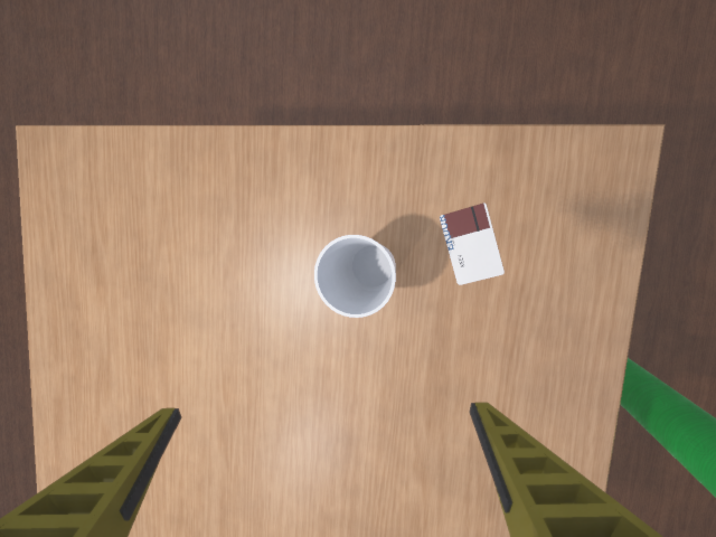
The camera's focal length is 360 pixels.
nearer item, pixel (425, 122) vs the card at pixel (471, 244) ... The card at pixel (471, 244).
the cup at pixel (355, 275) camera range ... 45 centimeters.
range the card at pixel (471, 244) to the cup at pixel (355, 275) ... 15 centimeters.
